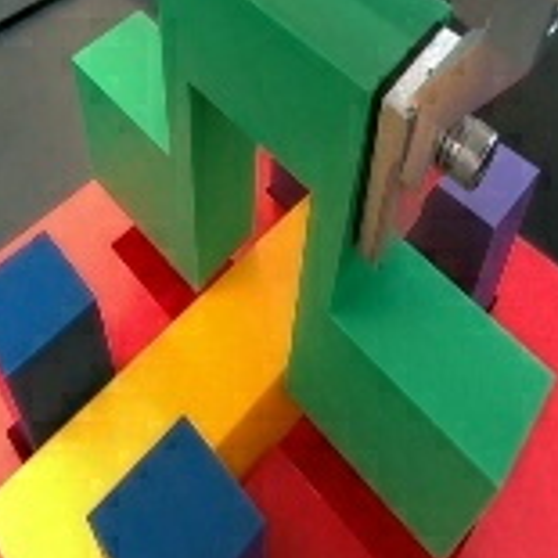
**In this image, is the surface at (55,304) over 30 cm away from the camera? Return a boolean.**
false

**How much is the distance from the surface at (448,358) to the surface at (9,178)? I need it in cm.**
29.9 cm

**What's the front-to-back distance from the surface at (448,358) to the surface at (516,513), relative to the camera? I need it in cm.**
5.8 cm

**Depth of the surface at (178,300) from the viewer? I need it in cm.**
27.5 cm

